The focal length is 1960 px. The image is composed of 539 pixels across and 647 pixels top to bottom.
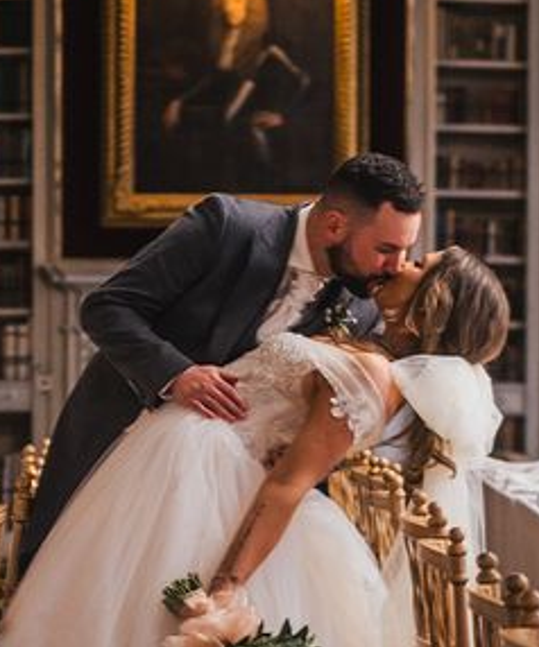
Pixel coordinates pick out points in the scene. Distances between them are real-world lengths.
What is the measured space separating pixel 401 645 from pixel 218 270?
0.95 meters

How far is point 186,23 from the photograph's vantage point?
1011 cm

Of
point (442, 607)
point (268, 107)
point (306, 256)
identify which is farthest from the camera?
point (268, 107)

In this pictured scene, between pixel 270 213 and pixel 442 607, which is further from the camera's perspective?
pixel 270 213

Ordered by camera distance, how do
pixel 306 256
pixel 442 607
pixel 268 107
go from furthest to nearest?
1. pixel 268 107
2. pixel 306 256
3. pixel 442 607

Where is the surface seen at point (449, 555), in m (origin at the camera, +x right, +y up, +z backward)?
(0.32, -0.41, -3.45)

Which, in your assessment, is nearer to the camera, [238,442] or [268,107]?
[238,442]

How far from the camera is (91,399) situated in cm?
466

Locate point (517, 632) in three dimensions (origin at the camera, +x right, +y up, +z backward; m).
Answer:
(0.35, -0.44, -2.78)

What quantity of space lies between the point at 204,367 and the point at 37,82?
6144mm

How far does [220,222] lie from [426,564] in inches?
43.2

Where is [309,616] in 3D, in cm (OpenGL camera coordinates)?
(8, -60, -396)

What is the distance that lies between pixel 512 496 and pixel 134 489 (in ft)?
7.70

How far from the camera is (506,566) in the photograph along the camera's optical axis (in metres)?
6.42

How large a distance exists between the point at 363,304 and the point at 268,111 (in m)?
5.58

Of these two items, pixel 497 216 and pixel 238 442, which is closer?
pixel 238 442

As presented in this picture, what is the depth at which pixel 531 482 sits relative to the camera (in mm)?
6481

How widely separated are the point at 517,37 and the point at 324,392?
653 cm

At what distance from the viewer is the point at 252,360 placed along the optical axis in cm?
406

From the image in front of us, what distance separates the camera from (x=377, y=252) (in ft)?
13.6

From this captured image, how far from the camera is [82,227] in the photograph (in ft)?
33.1

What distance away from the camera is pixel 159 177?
1014 cm

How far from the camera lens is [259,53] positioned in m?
10.1
